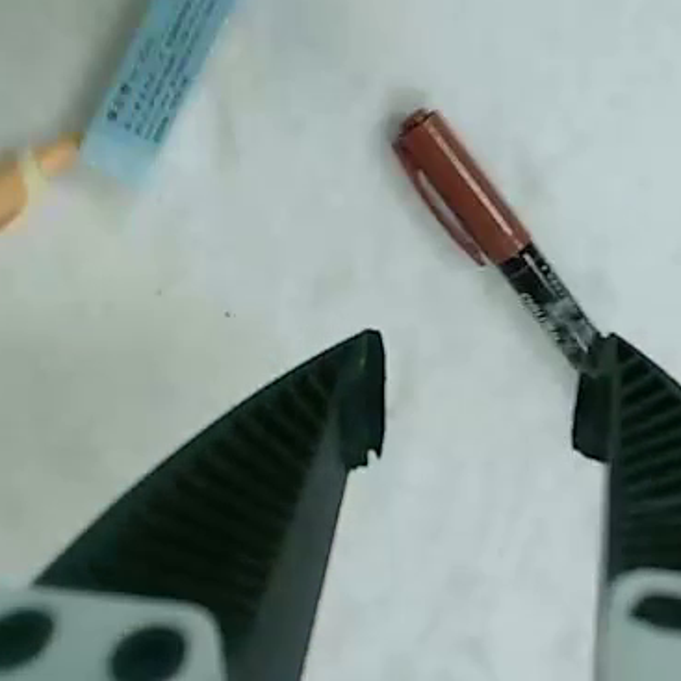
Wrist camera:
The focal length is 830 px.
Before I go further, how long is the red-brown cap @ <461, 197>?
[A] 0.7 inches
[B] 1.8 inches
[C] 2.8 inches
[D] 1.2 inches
[B]
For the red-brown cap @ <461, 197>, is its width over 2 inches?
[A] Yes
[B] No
[B]
